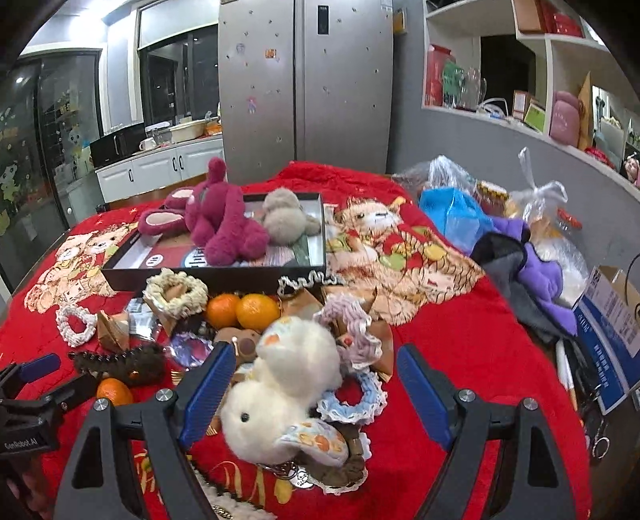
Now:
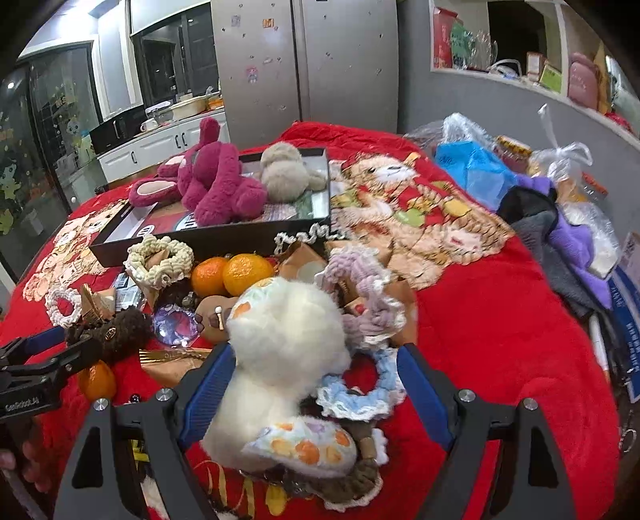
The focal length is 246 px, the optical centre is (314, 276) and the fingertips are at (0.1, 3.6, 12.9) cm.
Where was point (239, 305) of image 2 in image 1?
[268, 336]
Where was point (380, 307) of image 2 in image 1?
[363, 342]
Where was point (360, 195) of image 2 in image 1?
[350, 240]
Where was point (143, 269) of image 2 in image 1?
[163, 300]
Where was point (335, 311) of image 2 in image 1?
[333, 342]
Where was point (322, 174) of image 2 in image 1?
[317, 219]
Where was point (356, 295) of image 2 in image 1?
[345, 331]
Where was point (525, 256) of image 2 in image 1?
[493, 294]
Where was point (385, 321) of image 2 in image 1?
[367, 352]
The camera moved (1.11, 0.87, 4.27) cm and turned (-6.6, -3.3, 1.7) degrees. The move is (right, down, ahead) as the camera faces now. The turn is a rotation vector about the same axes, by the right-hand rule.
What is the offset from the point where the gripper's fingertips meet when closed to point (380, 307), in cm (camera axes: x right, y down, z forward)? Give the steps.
Same point in image 1: (363, 342)
Lens distortion: small
With the camera's turn undone = (363, 342) rotated by (6.6, 3.3, -1.7) degrees = (378, 311)
Disparity in y = 311 − 307 = 4 px, too small to triangulate
Estimated depth ≈ 11.3 cm
Right of the camera = (x − centre x) × depth ÷ focal length = (380 − 314) × 11.3 ÷ 246 = 3.0 cm
Down from the camera = (y − centre y) × depth ÷ focal length = (307 − 276) × 11.3 ÷ 246 = 1.4 cm
From the fingertips = (right, down, depth) − fingertips = (3.0, 1.4, 11.3) − (0.1, 3.6, 12.9) = (2.9, -2.2, -1.6) cm
Is that point where the fingertips would close? no
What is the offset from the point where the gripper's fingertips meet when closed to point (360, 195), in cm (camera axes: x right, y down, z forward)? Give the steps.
Same point in image 1: (350, 240)
Lens distortion: too large to triangulate
Estimated depth ≈ 29.2 cm
Right of the camera ≈ 5.7 cm
Down from the camera ≈ -10.0 cm
From the fingertips = (right, down, depth) − fingertips = (5.7, -10.0, 29.2) − (0.1, 3.6, 12.9) = (5.6, -13.6, 16.3) cm
Is that point where the fingertips would close? no
